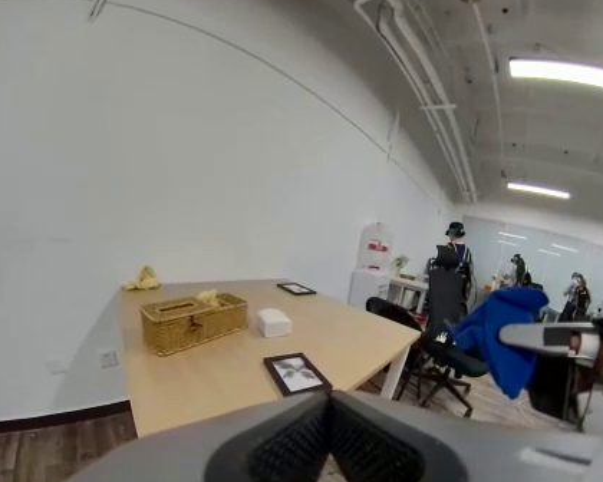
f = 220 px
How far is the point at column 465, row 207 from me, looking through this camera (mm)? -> roughly 4616 millimetres
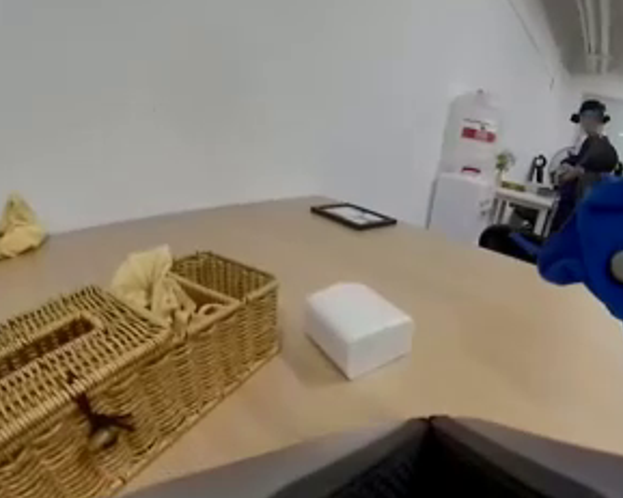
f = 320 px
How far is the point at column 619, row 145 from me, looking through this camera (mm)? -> roughly 3243 millimetres
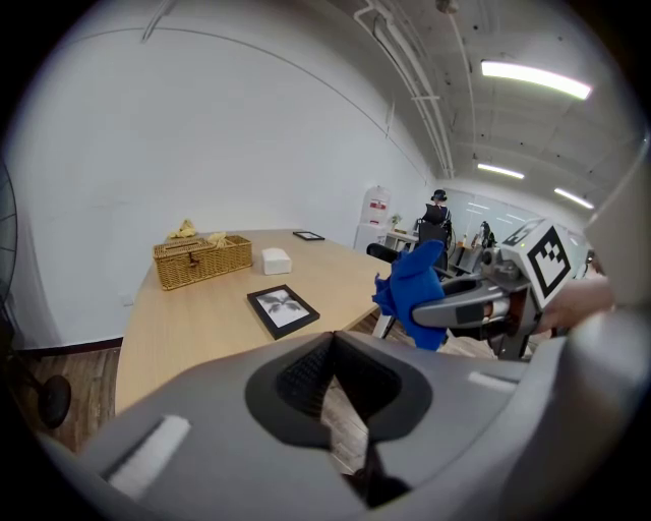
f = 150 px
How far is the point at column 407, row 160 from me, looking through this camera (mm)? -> roughly 2343 millimetres
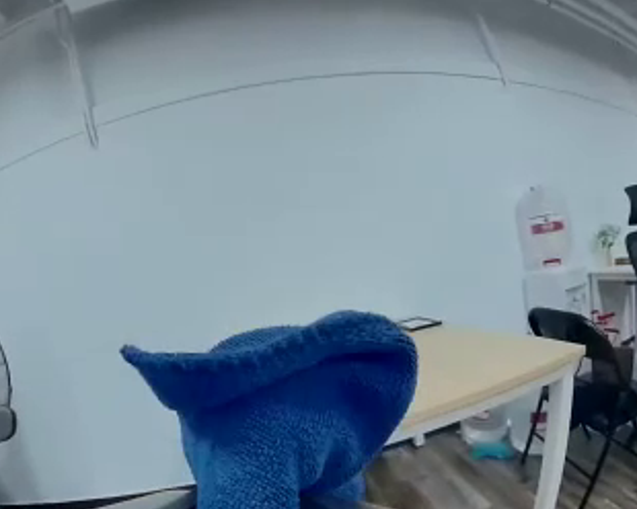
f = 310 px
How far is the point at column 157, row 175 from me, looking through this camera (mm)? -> roughly 1496 millimetres
